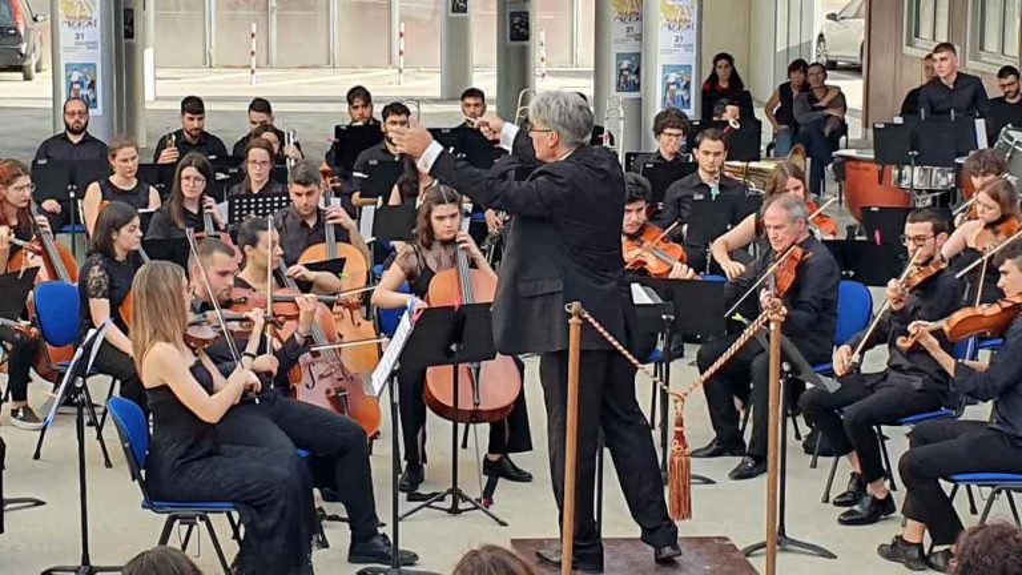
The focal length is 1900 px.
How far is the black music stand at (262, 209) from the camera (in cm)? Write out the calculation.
Endpoints: (227, 209), (289, 205)
Real size ≈ 34.4 cm
Apparent size = √((289 − 227)² + (209 − 205)²) = 62 px
Depth = focal length × real size / apparent size = 1900 × 34.4 / 62 = 1054.2 cm
